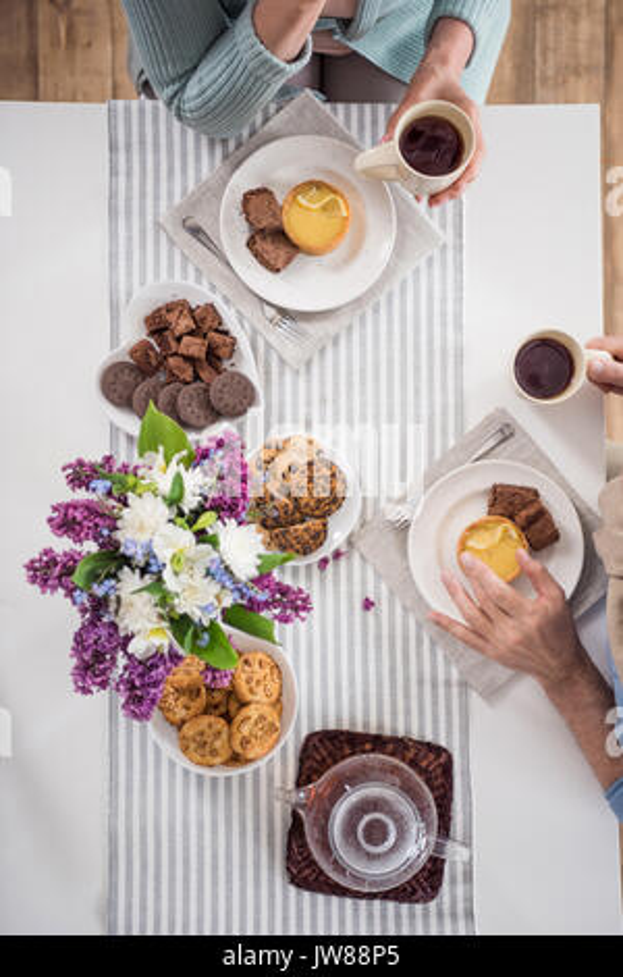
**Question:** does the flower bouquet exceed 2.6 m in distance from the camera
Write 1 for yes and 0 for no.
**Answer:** 0

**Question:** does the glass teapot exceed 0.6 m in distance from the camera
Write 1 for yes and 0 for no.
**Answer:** 1

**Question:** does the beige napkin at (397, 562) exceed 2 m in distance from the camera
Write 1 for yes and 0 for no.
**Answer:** 0

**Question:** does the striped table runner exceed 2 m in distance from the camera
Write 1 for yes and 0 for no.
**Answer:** 0

